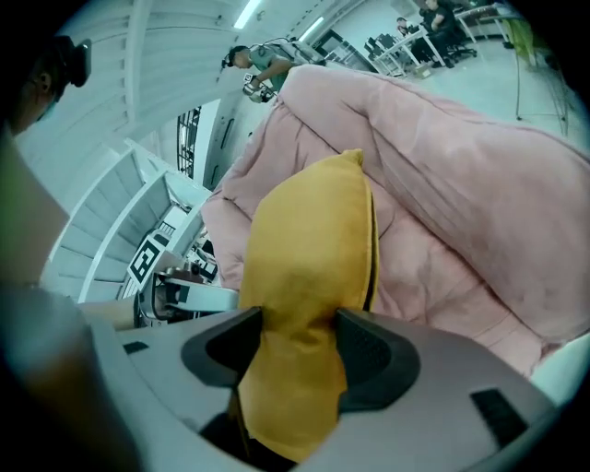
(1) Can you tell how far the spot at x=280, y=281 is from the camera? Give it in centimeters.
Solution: 9.7cm or so.
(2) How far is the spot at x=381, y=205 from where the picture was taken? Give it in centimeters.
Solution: Maybe 29.1cm.
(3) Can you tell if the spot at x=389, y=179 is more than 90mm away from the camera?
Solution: yep
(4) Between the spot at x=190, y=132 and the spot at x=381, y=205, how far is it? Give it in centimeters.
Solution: Close to 519.4cm.
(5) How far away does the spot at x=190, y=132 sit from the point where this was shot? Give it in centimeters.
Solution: It's 285.1cm away.
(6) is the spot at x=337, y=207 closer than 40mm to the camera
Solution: nope
